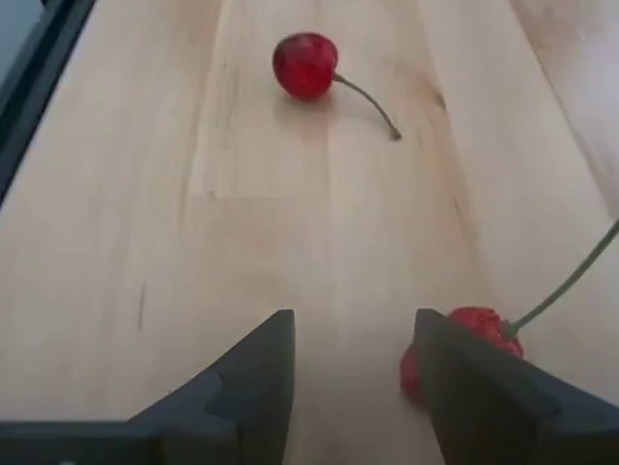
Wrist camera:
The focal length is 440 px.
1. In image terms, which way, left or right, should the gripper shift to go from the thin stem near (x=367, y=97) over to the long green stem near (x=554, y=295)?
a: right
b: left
a: right
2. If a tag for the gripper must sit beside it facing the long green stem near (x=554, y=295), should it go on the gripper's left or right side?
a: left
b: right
b: right
